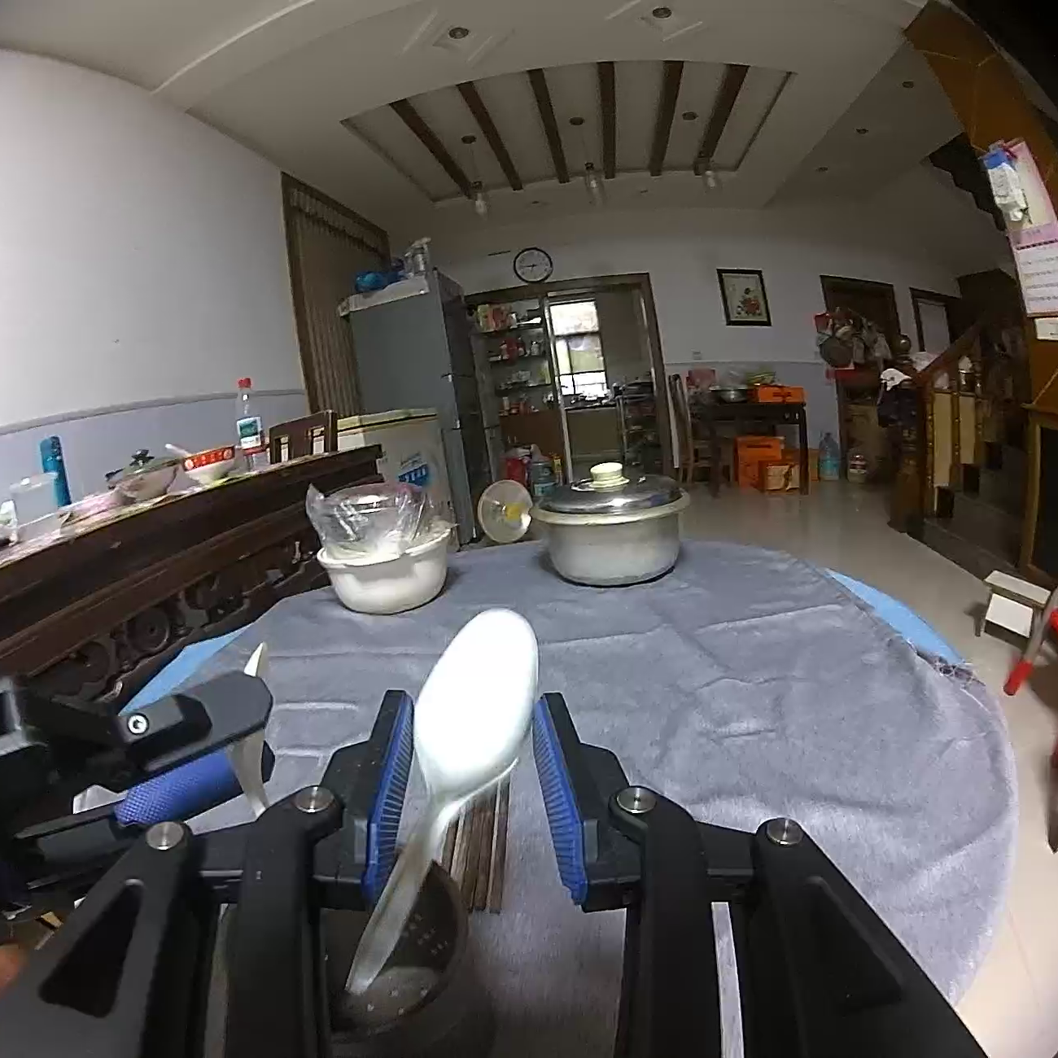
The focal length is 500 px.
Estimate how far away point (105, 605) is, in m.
0.463
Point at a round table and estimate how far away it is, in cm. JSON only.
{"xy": [825, 733], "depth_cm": 28.0}
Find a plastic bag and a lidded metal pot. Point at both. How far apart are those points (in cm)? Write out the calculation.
Plastic bag: at (384, 553), depth ≈ 60.0 cm
Lidded metal pot: at (609, 530), depth ≈ 58.3 cm
Offset across the image ≈ 27.1 cm
Depth offset = 60.0 − 58.3 = 1.7 cm
Total distance = √(offset across the image² + depth offset²) = √(27.1² + 1.7²) = 27.2 cm
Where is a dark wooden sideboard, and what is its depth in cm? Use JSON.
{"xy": [133, 570], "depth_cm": 51.1}
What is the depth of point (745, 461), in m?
3.795
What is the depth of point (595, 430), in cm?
494.2
